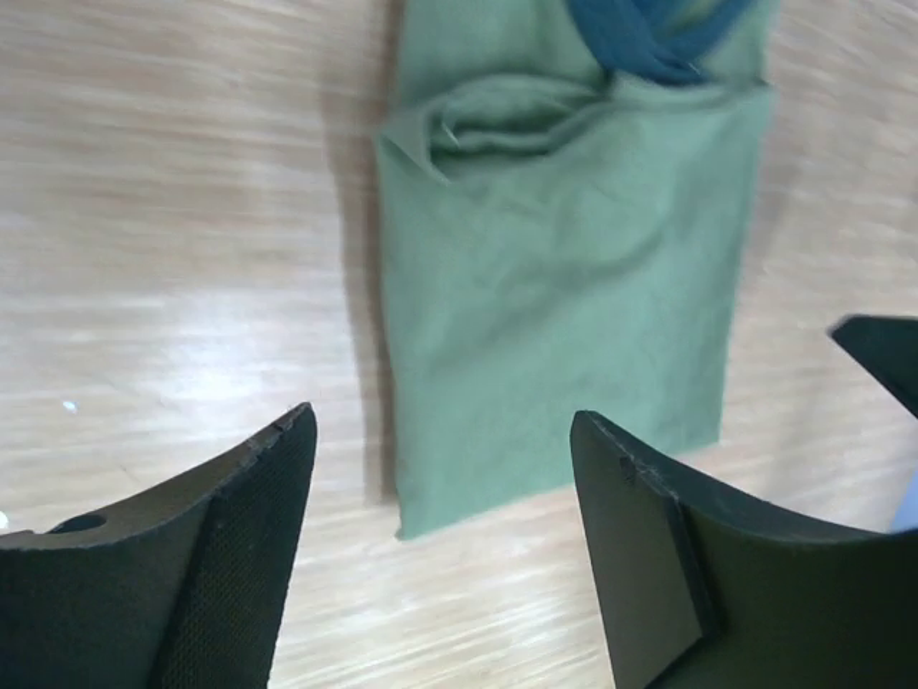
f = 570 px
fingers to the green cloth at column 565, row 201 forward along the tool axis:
133 mm
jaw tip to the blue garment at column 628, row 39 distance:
181 mm
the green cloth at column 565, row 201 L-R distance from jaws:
right by 52 mm
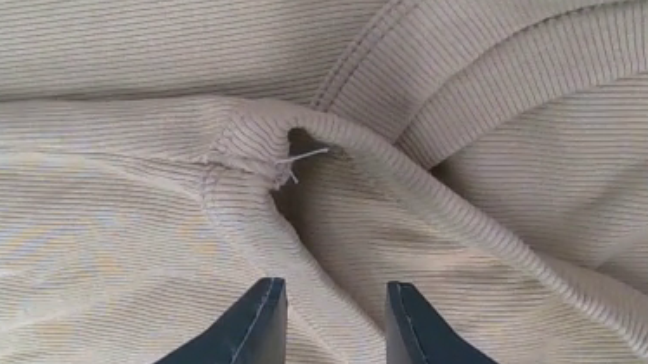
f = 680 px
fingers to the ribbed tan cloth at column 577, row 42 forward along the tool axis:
57 mm
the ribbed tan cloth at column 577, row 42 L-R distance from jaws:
right by 60 mm
